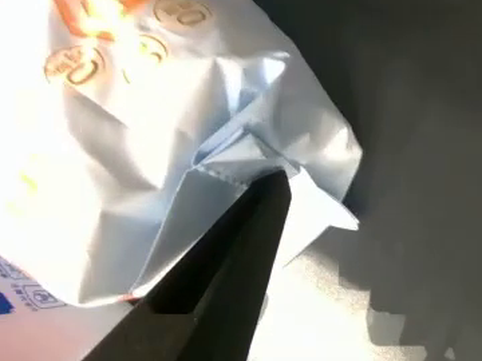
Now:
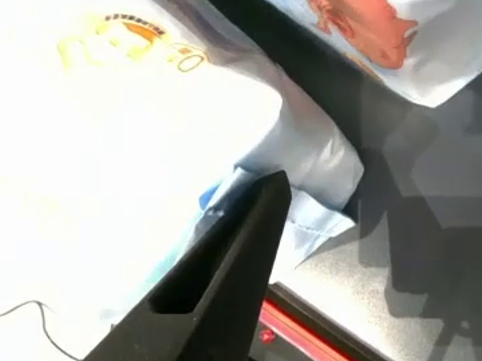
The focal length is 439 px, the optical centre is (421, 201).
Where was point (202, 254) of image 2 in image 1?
on the gripper
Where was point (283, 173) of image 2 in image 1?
on the gripper
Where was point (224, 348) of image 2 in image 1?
on the gripper
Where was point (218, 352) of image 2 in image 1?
on the gripper
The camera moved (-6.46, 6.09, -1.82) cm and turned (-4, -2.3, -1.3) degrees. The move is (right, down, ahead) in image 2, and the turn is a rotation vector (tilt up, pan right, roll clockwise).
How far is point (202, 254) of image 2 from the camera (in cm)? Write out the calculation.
Match in image 1: it moves with the camera, so can't triangulate
Depth ~ 9.0 cm
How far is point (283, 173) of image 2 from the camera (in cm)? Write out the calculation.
Match in image 1: it moves with the camera, so can't triangulate
Depth ~ 12.0 cm
